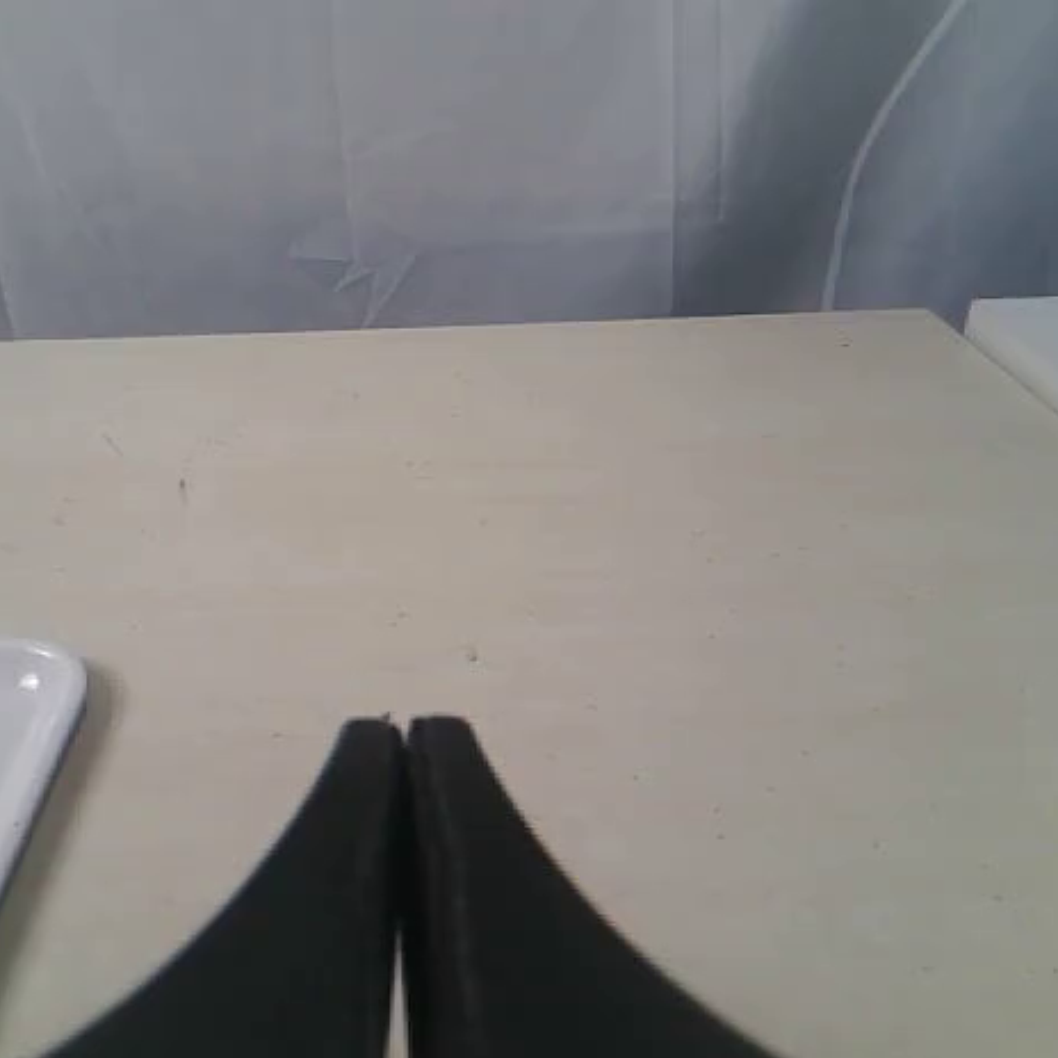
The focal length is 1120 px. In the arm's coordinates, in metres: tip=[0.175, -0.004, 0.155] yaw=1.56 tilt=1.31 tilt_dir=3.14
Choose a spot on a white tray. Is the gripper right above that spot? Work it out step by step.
White tray: at (58, 692)
Going straight down, the gripper lands: below the picture
Error right in the picture ~ -0.128 m
Error up in the picture ~ 0.207 m
Picture right, in the arm's axes = (cos(yaw), sin(yaw)) = (cos(1.56), sin(1.56)) = (0.011, 1.000)
Picture up, in the arm's axes = (-sin(yaw), cos(yaw)) = (-1.000, 0.011)
Move = error right * picture right + error up * picture up = -0.128 * (0.011, 1.000) + 0.207 * (-1.000, 0.011) = (-0.208, -0.126) m
New position = tip + move = (0.175, -0.004) + (-0.208, -0.126) = (-0.033, -0.130) m
Length of the move = sqrt((-0.208)**2 + (-0.126)**2) = 0.243 m
Lined up (within 0.02 m)? 0.243 >= 0.02, so no
